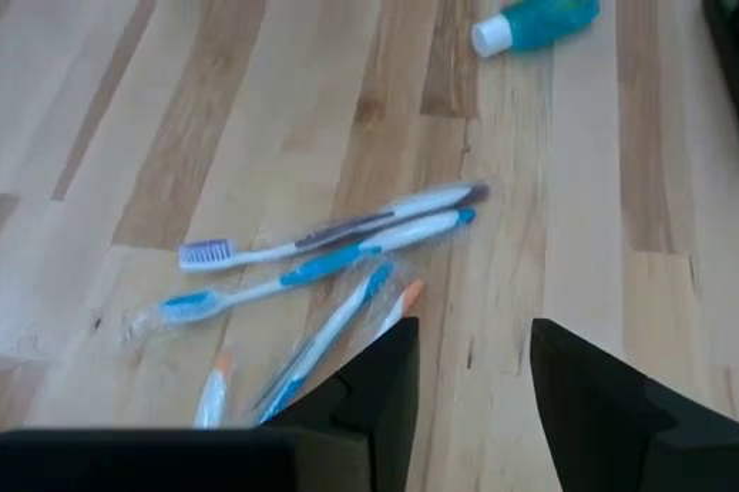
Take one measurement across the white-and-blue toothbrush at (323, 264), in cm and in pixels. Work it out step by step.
True size ≈ 18.5 cm
Endpoints: (160, 317), (475, 216)
Apparent size = √((475 − 160)² + (317 − 216)²) = 331 px
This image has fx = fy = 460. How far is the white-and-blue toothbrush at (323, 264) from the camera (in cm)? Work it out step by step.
Distance = focal length × true size ÷ apparent size = 460 × 18.5 ÷ 331 = 25.7 cm
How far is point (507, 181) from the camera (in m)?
0.290
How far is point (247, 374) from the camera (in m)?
0.250
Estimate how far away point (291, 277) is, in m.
0.264
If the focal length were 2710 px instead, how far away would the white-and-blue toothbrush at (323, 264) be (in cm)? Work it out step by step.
Distance = focal length × true size ÷ apparent size = 2710 × 18.5 ÷ 331 = 151.5 cm
